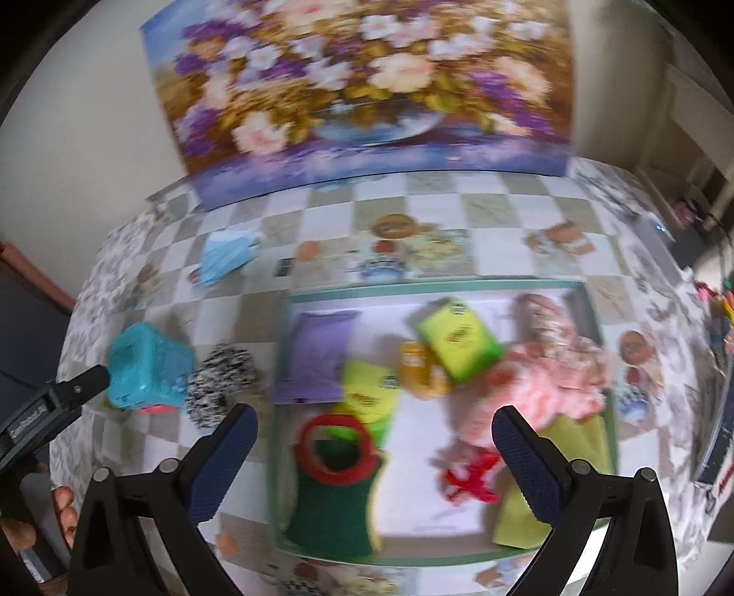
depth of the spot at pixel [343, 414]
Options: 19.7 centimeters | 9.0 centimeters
19.7 centimeters
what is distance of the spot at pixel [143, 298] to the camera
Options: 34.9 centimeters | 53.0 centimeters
34.9 centimeters
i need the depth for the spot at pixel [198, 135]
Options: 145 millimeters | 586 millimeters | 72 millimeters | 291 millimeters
291 millimeters
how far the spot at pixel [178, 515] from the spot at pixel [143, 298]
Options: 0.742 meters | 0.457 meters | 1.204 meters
0.457 meters
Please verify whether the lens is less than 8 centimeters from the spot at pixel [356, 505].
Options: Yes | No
No
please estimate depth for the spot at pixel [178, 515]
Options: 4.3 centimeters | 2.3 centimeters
4.3 centimeters
